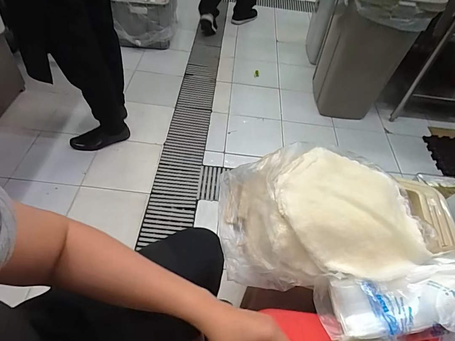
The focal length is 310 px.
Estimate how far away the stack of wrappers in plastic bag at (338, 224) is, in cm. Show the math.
Edges: (219, 231), (423, 231)
Physical span ≈ 42.3 cm
Span in the image = 423 − 219 = 204 px
Depth = focal length × physical span ÷ span in the image = 310 × 42.3 ÷ 204 = 64.3 cm
